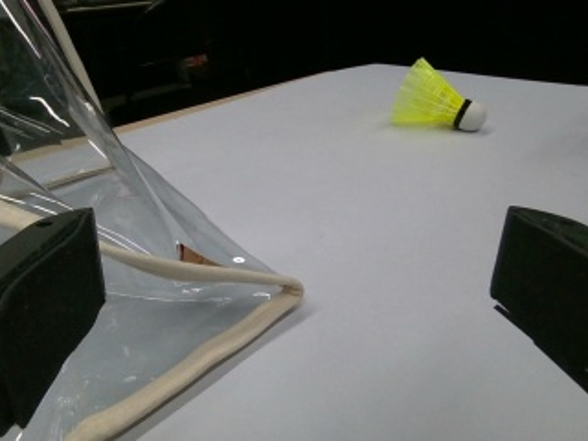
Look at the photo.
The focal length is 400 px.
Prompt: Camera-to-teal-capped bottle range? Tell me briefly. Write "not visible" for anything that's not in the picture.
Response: not visible

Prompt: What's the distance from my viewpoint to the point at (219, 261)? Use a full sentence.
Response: The z-distance from the camera to the point at (219, 261) is 22.6 centimeters.

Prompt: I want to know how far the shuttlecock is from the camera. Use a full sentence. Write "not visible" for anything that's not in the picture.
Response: The z-distance from the camera to the shuttlecock is 39.4 centimeters.

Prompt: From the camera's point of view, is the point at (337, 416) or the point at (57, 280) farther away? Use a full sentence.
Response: In this photo, of the point at (57, 280) and the point at (337, 416), the more distant one is the point at (337, 416).

